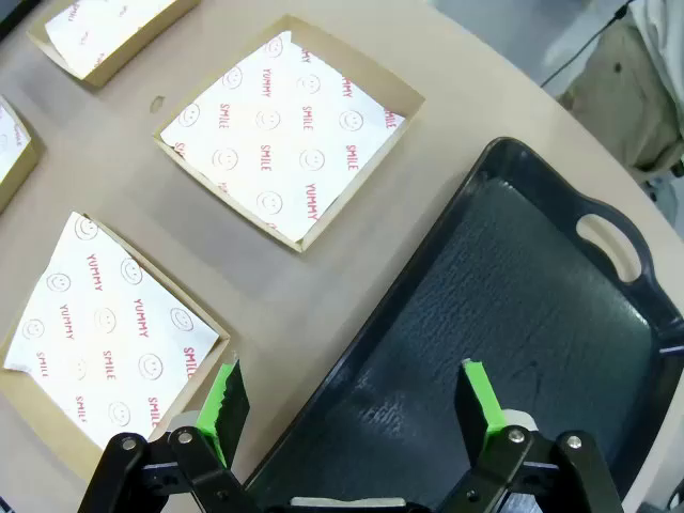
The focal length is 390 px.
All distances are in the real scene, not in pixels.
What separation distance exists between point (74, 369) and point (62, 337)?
2.4cm

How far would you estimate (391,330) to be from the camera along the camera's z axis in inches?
9.81

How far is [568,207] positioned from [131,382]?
345 millimetres

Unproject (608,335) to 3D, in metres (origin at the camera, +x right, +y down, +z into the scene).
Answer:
(0.223, 0.060, 0.275)

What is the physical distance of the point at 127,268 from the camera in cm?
22.1

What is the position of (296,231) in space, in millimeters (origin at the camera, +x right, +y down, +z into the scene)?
(-32, -22, 247)

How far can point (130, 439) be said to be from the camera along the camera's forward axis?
8.5 cm

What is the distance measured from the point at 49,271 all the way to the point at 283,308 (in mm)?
159

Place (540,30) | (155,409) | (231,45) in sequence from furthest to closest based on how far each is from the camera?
(540,30)
(231,45)
(155,409)

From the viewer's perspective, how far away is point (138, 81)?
25.6 centimetres

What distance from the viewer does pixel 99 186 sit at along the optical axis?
23.9 centimetres

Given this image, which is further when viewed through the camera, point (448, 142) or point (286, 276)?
point (448, 142)

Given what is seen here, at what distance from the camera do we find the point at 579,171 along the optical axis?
300 mm

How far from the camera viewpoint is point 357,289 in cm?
25.5

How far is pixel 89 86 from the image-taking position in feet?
0.821

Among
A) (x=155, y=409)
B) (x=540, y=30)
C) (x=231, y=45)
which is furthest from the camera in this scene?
(x=540, y=30)

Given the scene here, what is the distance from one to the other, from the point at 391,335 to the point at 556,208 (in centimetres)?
16.9

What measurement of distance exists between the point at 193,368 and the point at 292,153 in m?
0.157

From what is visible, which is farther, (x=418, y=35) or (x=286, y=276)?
(x=418, y=35)

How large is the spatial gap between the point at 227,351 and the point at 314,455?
88mm

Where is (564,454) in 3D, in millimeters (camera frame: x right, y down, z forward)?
(55, 48, 80)

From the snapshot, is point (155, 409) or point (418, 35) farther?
point (418, 35)

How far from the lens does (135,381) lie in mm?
220
